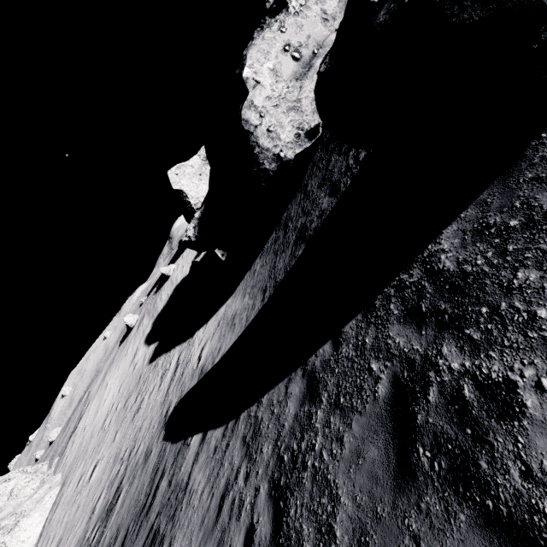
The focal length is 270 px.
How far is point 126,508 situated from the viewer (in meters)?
13.5

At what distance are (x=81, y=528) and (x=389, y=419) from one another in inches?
956

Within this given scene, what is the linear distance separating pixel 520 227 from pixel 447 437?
2.48 metres

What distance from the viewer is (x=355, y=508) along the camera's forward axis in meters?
3.36

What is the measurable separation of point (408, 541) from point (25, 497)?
4645 centimetres

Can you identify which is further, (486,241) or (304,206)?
(304,206)

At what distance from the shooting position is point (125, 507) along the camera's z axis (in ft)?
45.0

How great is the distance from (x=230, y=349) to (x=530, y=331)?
12.3 m

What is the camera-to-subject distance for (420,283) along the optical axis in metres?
4.23

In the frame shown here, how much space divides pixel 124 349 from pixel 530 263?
41.3 metres

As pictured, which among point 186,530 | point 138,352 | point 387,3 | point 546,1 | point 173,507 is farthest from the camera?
point 138,352

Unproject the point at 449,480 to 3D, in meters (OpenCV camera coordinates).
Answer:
(1.67, 1.97, 2.59)

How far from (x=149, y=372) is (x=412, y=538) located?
27763 millimetres

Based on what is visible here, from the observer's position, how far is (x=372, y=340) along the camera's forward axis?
15.3 ft

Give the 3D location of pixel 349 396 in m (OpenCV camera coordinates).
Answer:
(1.25, 2.02, 4.51)

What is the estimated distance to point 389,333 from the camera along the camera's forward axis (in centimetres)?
437

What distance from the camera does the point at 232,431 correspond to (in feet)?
27.6

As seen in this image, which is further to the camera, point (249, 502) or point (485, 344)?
point (249, 502)

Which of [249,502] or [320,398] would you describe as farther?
[249,502]

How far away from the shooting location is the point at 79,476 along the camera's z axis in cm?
2433

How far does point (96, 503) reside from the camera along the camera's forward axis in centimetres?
1789

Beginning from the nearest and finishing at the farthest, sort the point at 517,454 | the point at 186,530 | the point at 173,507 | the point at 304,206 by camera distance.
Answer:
the point at 517,454 < the point at 186,530 < the point at 173,507 < the point at 304,206

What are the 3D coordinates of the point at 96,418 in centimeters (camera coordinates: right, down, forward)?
(-1958, 1600, 3020)
